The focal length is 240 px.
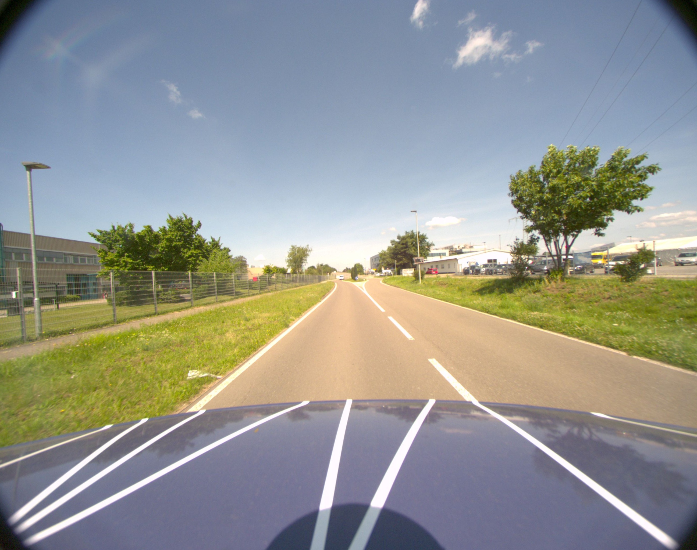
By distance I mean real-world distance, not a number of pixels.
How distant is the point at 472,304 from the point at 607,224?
5850 millimetres

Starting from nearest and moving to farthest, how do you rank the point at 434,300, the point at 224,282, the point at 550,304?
the point at 550,304 < the point at 434,300 < the point at 224,282

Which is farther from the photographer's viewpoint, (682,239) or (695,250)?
(682,239)

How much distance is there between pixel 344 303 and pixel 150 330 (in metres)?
8.94

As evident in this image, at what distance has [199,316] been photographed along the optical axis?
1020cm

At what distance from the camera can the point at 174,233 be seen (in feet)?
74.2

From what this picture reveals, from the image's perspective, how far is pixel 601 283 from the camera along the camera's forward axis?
9951mm

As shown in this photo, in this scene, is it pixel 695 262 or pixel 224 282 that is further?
pixel 695 262

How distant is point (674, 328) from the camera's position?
6151 mm

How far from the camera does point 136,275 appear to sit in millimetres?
21183

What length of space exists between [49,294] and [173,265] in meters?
17.4

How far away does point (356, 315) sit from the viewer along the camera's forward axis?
1023cm

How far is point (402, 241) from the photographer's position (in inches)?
2398

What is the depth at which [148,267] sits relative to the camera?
20978mm

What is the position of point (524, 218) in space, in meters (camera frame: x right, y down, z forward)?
(8.64, -2.94, 12.13)

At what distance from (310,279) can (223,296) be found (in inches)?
1193

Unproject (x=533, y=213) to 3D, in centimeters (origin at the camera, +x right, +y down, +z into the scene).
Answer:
(851, -297, 1136)

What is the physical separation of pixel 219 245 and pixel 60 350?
1304 inches

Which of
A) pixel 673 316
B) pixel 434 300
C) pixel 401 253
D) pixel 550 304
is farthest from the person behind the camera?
pixel 401 253

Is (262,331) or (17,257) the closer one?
(262,331)

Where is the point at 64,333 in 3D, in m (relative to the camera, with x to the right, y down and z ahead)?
(-9.26, 1.80, 7.95)

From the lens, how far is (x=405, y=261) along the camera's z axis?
62.5 metres

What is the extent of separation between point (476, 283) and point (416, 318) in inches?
461
